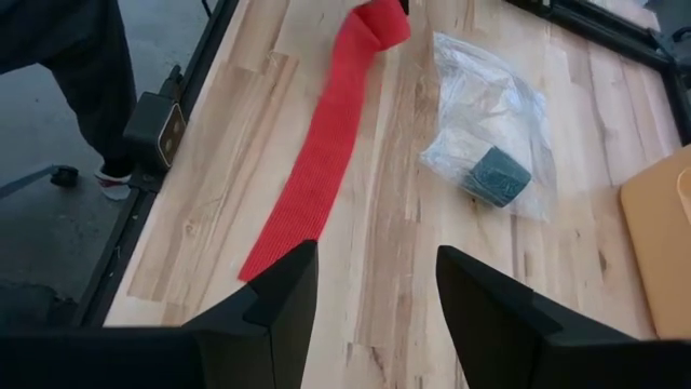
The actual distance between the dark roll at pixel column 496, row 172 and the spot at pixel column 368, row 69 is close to 19.1 cm.
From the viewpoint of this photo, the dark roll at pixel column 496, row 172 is 36.1 cm away.
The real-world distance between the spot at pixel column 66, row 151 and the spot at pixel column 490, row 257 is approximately 121.0 cm.
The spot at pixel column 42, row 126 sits 103.9 cm from the camera.
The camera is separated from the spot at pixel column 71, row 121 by 106.8 cm.
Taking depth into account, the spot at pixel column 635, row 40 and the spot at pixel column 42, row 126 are 150.6 cm apart.
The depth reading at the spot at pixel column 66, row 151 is 103.2 cm.
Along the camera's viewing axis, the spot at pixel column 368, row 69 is 42.1 cm out.
